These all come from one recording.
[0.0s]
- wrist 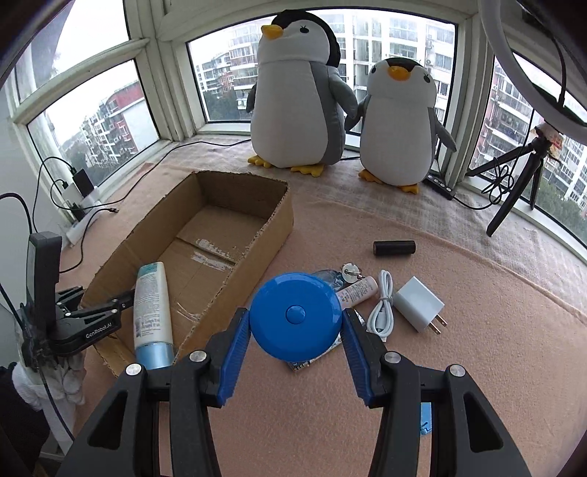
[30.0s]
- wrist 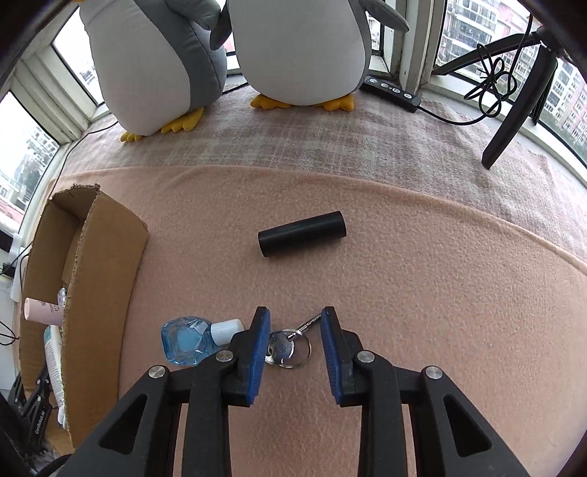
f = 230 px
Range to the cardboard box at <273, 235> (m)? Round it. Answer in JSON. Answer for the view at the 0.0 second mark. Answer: {"value_m": 0.23}
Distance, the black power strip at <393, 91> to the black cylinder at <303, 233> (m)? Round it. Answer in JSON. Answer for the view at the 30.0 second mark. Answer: {"value_m": 0.19}
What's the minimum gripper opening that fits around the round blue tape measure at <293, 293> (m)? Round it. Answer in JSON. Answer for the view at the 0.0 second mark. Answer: {"value_m": 0.05}
